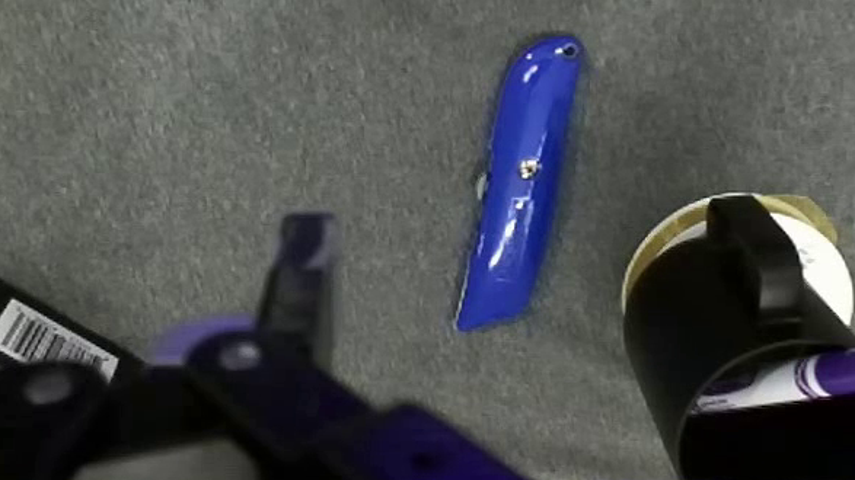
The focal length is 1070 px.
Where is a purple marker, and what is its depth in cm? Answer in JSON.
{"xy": [813, 374], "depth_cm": 36.4}
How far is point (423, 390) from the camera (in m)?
0.500
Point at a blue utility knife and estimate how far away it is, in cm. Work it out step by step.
Location: (519, 182)
Opposite edges: (494, 325), (549, 35)
Size in the image = √((549 − 494)² + (325 − 35)²) = 295 px
Physical size ≈ 13.3 cm
Distance = focal length × physical size / size in the image = 1070 × 13.3 / 295 = 48.2 cm
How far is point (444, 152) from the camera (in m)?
0.465
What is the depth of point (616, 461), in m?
0.517
